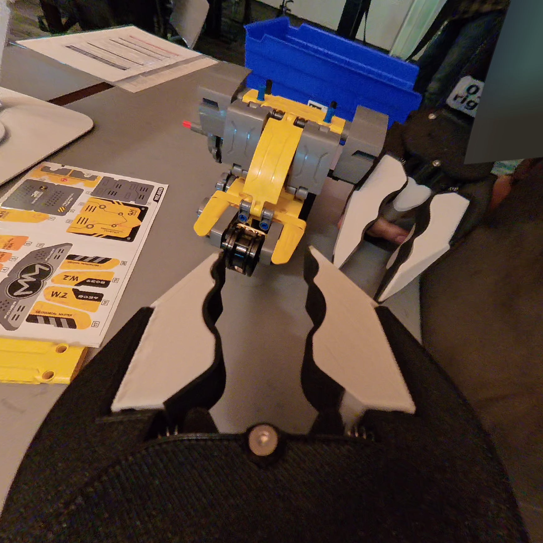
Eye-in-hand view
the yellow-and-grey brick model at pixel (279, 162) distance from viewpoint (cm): 16.3
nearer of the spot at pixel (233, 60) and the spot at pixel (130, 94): spot at pixel (130, 94)
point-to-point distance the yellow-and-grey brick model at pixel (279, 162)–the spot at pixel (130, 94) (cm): 38.5
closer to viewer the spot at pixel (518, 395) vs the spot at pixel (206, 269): spot at pixel (206, 269)
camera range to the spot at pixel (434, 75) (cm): 155.8
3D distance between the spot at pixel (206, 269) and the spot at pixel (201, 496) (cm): 8.5
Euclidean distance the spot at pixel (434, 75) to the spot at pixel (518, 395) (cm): 203.4
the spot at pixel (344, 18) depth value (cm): 136.0
